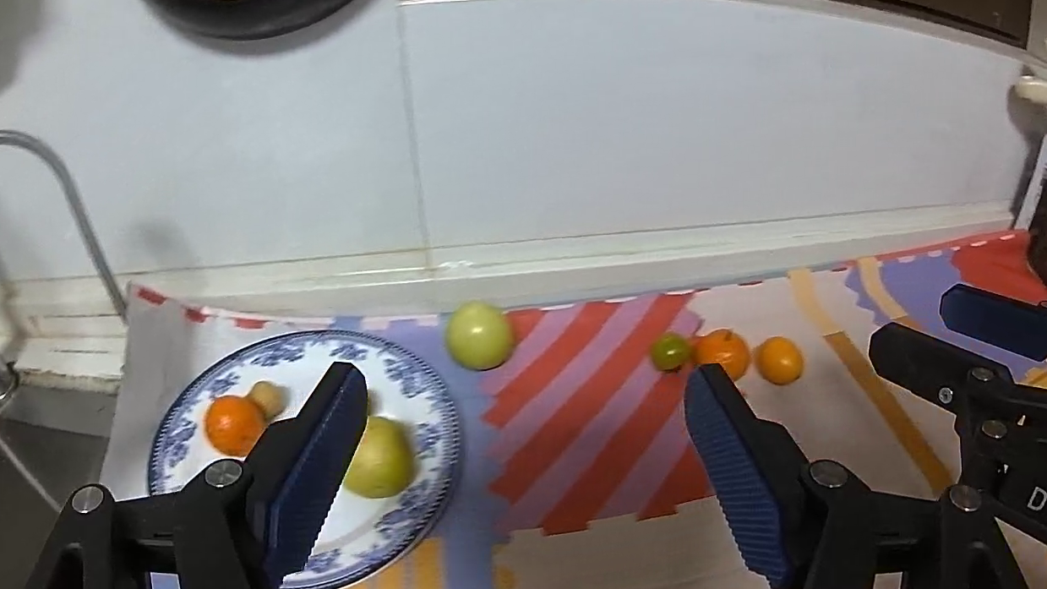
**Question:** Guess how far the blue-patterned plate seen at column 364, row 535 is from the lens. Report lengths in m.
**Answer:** About 0.240 m from the camera.

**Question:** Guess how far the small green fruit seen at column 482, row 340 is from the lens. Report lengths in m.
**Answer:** About 0.349 m from the camera.

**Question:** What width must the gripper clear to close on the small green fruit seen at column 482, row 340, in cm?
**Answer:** Approximately 4.8 cm.

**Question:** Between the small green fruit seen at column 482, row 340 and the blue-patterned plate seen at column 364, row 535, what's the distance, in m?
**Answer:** My estimate is 0.154 m.

